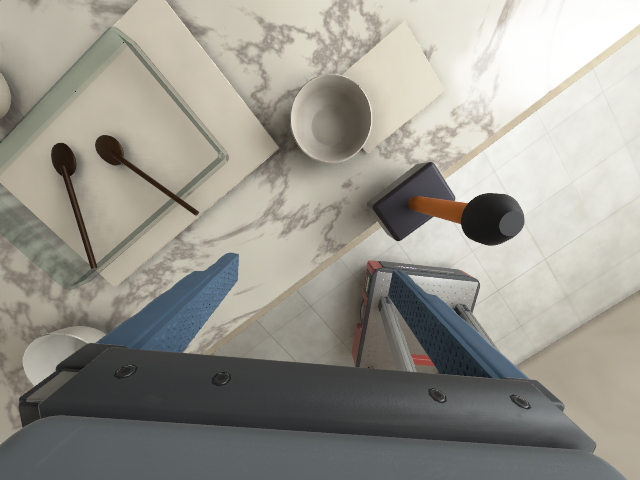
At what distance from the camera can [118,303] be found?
1.267 feet

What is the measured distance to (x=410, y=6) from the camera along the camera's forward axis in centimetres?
30.5

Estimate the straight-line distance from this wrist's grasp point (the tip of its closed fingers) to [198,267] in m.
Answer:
0.251

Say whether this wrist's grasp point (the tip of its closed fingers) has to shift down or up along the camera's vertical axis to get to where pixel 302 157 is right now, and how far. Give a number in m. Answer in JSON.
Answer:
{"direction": "up", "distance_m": 0.146}

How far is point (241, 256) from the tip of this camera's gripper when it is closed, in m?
0.205

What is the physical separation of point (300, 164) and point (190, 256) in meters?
0.218

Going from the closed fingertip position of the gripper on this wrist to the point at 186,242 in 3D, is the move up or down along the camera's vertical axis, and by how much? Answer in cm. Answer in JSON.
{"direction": "up", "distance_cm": 2.6}

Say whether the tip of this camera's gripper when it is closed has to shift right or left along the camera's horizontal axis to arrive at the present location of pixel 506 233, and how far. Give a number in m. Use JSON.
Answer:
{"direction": "right", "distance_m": 0.122}

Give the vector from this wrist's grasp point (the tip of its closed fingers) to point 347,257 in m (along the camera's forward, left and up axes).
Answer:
(1.120, -0.154, -0.066)

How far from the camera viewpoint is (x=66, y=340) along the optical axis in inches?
15.17

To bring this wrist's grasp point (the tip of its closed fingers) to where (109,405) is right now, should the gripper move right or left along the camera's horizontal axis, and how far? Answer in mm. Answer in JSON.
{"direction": "left", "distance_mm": 42}

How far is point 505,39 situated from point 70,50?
555mm

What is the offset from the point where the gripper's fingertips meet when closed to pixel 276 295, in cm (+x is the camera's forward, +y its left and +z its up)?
(18.5, 6.6, -6.0)

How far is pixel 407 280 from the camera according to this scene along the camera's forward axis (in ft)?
0.606

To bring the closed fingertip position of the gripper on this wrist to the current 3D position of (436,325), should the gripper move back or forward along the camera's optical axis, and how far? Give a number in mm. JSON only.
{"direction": "back", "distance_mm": 73}

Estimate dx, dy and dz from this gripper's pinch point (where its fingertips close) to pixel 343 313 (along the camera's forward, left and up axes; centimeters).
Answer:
(119.9, -13.9, -39.5)

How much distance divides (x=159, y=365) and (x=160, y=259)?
366 millimetres

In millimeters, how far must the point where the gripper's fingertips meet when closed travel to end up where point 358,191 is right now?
191

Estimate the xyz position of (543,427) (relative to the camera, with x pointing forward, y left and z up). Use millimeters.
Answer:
(61, -56, -47)

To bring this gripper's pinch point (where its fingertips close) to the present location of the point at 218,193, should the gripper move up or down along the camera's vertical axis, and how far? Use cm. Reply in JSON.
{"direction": "up", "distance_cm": 9.5}
